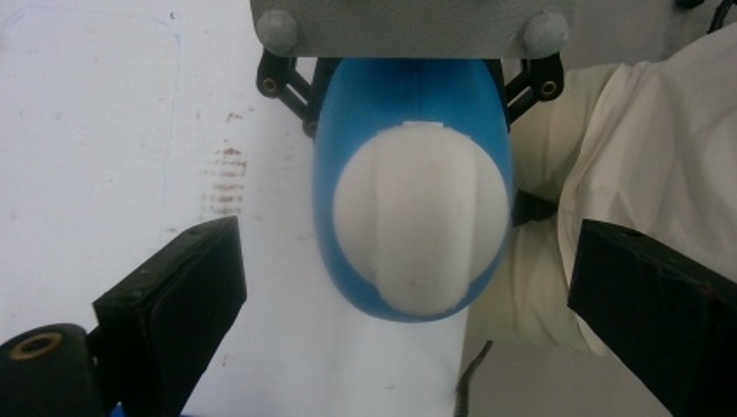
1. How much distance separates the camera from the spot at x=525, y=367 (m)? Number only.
0.973
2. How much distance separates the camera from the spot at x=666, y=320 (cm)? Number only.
7.0
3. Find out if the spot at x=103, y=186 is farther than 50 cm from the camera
nope
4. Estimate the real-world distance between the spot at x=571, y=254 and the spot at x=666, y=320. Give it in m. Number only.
0.411
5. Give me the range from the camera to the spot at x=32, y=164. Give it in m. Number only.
0.363
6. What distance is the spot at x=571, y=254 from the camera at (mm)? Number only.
438
